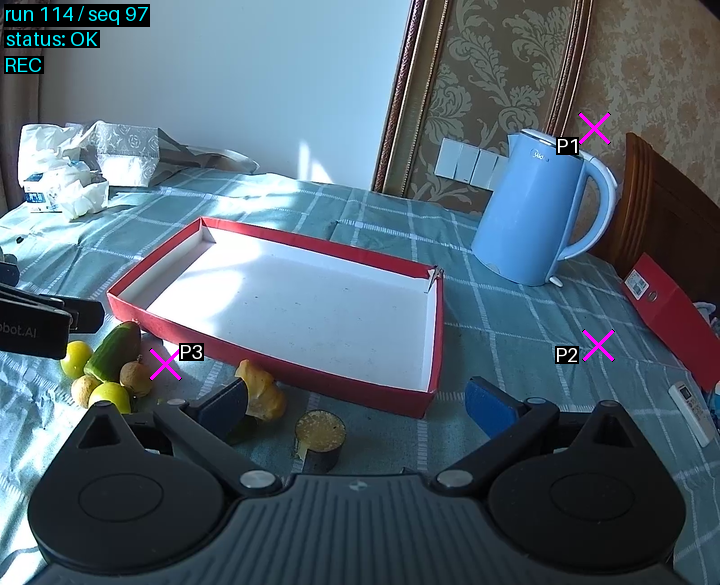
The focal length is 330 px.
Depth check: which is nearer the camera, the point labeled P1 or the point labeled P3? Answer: It's the point labeled P3.
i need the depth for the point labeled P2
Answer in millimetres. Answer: That's 397 mm.
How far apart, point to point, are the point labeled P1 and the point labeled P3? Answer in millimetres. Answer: Close to 1005 mm.
